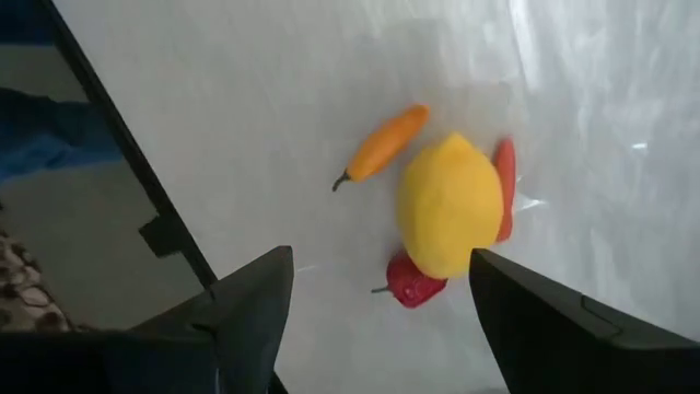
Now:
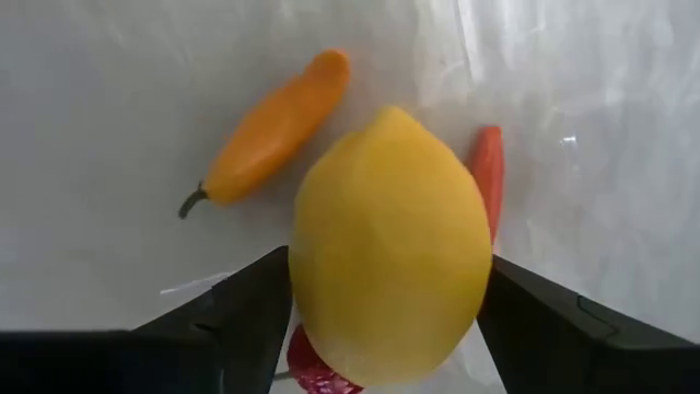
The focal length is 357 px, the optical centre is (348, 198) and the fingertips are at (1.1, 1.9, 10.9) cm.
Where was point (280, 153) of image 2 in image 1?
[390, 156]
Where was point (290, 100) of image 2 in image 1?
[396, 129]
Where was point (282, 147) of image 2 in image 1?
[391, 152]
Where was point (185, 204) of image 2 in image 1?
[335, 183]
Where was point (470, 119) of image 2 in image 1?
[496, 134]
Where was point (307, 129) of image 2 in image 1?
[404, 144]
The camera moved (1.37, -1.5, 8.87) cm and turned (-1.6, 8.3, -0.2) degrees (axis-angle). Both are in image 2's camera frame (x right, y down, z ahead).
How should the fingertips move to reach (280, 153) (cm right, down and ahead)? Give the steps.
Match in image 1: (390, 156)
Lens distortion: small
With the camera's turn undone = (390, 156) rotated by (1.6, -8.3, 0.2) degrees = (338, 146)
Parallax in x = 338 - 280 = 58 px
Pixels from centre = 338 - 348 = -10 px
Depth = (focal length · move right - pixels from centre · move ahead) / parallax = (357 · 1.37 - (-10) · 8.87) / 58 = (489.09 - (-88.7)) / 58 = 577.79 / 58 = 10.0 cm
Right of the camera = (x - centre x) · depth / focal length = (280 - 348) · 10.0 / 357 = -1.9 cm
Down from the camera = (y - centre y) · depth / focal length = (153 - 198) · 10.0 / 357 = -1.3 cm
Offset = (right, down, depth) - fingertips = (-1.9, -1.3, 10.0) - (1.1, 1.9, 10.9) = (-3.0, -3.2, -0.9) cm
Between the fingers? no
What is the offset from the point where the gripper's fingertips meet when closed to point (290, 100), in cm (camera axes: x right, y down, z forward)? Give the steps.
Match in image 1: (396, 129)
Lens distortion: small
With the camera's turn undone = (396, 129) rotated by (1.6, -8.3, 0.2) degrees = (344, 119)
Parallax in x = 344 - 290 = 54 px
Pixels from centre = 344 - 348 = -4 px
Depth = (focal length · move right - pixels from centre · move ahead) / parallax = (357 · 1.37 - (-4) · 8.87) / 54 = (489.09 - (-35.48)) / 54 = 524.57 / 54 = 9.7 cm
Right of the camera = (x - centre x) · depth / focal length = (290 - 348) · 9.7 / 357 = -1.6 cm
Down from the camera = (y - centre y) · depth / focal length = (100 - 198) · 9.7 / 357 = -2.7 cm
Offset = (right, down, depth) - fingertips = (-1.6, -2.7, 9.7) - (1.1, 1.9, 10.9) = (-2.7, -4.6, -1.2) cm
Between the fingers? no
